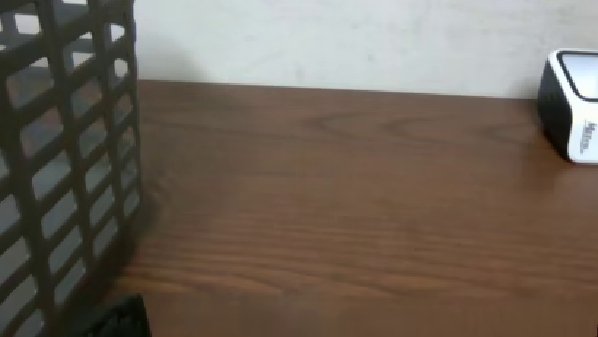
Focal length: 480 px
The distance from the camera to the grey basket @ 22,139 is 8 inches.
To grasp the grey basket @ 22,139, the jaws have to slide left.
